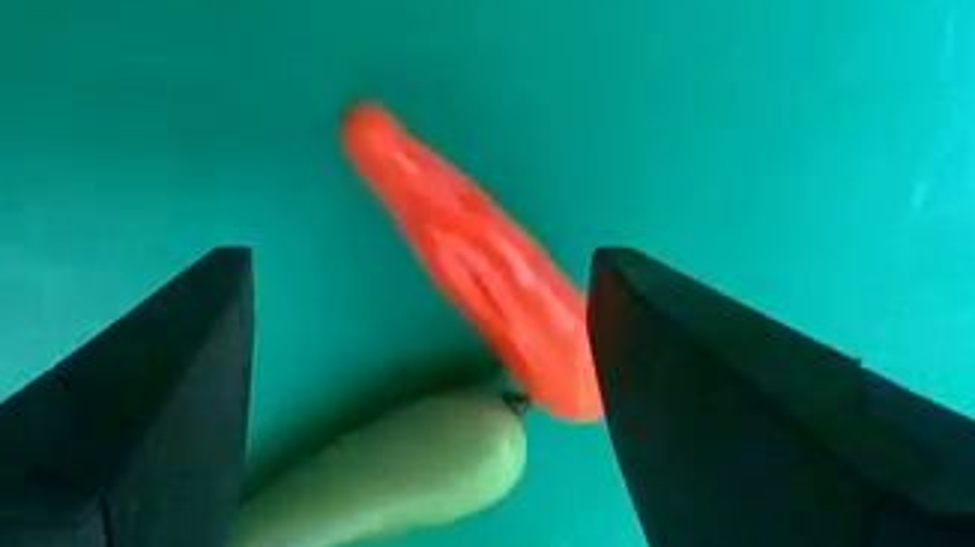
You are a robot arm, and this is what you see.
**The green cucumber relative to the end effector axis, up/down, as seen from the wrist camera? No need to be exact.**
Nudge it 0.04 m down.

